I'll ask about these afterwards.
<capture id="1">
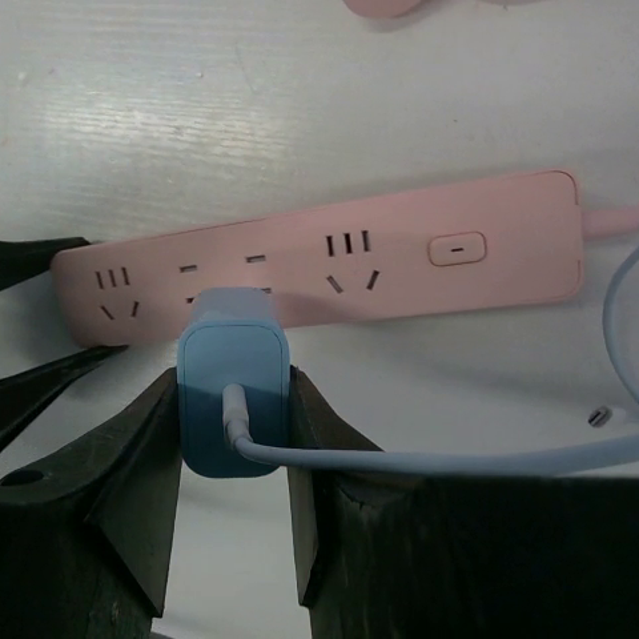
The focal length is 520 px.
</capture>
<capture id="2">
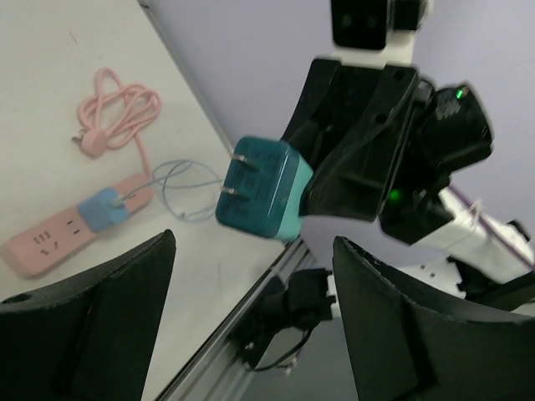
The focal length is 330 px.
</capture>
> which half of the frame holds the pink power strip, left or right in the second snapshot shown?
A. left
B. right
A
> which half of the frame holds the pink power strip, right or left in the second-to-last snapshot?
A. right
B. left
A
